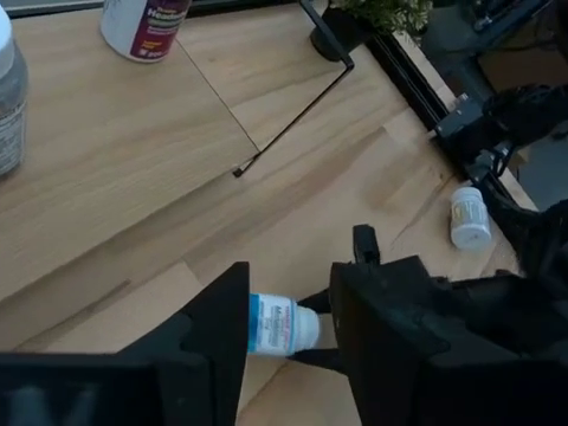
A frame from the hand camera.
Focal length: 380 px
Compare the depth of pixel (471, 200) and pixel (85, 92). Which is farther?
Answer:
pixel (471, 200)
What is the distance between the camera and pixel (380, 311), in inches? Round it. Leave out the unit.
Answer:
3
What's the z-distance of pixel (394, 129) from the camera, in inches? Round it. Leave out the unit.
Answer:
25
